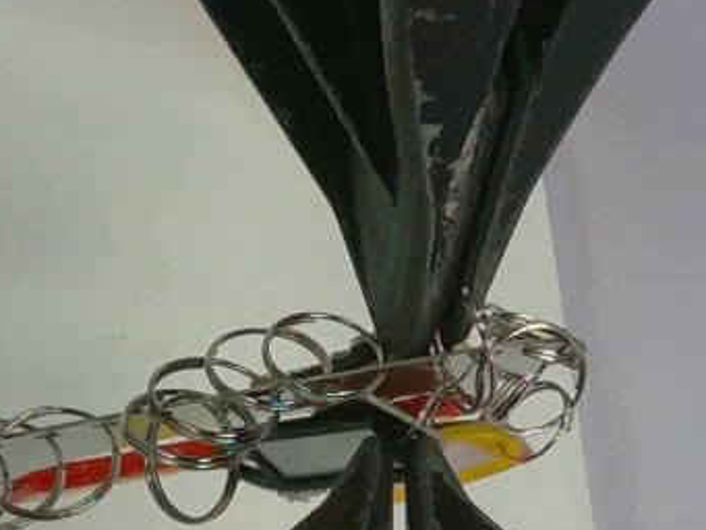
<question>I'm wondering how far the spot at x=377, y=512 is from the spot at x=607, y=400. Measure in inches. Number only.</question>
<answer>24.8</answer>
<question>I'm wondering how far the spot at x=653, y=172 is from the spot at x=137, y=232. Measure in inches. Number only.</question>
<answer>18.8</answer>
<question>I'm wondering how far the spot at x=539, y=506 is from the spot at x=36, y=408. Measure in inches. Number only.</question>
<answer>15.8</answer>
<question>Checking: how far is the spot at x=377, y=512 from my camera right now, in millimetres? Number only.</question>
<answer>102</answer>
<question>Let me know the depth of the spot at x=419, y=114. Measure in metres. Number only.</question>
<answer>0.099</answer>
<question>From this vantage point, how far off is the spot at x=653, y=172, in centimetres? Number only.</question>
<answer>70.6</answer>
